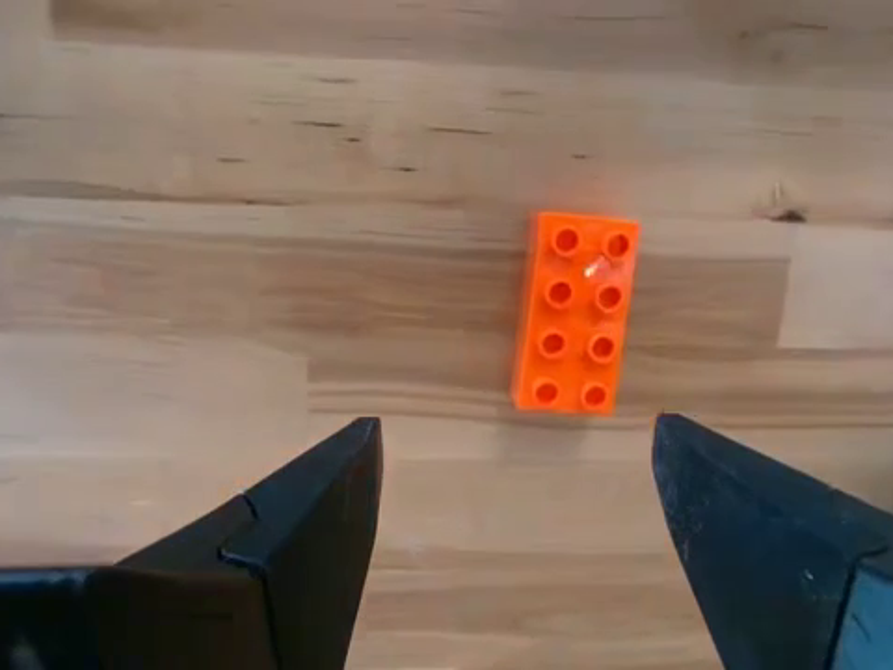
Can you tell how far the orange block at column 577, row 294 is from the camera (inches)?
The orange block at column 577, row 294 sits about 7.4 in away.
